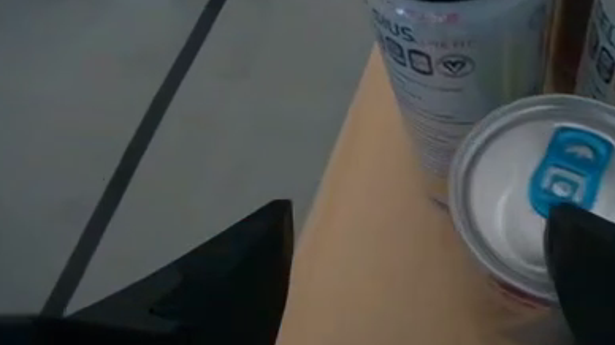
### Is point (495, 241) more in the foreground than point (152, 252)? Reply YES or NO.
YES

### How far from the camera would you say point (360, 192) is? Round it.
~0.3 m

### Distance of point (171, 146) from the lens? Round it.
~1.7 m

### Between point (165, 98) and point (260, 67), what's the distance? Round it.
~0.3 m

